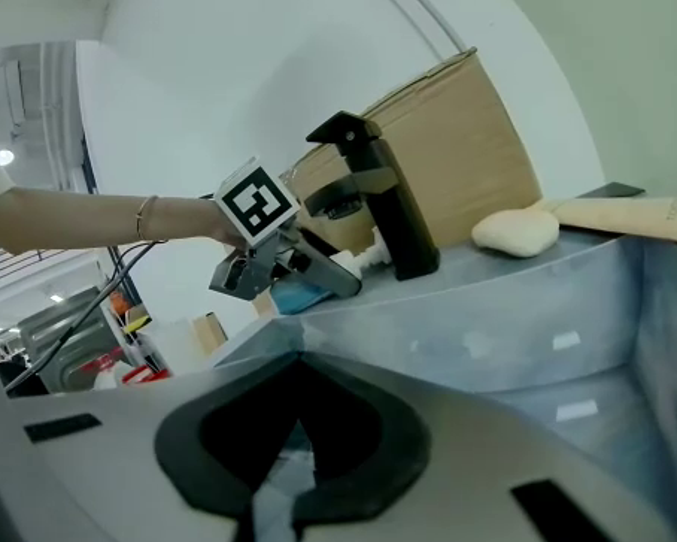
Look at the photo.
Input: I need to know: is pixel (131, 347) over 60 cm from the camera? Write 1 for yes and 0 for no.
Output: 1
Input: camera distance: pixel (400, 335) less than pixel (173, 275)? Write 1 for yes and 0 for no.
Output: 1
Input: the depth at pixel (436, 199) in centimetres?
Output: around 26.3 cm
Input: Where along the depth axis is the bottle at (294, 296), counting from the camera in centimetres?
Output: around 28.1 cm
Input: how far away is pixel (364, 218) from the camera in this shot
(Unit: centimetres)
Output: around 32.1 cm
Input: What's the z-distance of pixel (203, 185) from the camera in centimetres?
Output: around 51.7 cm
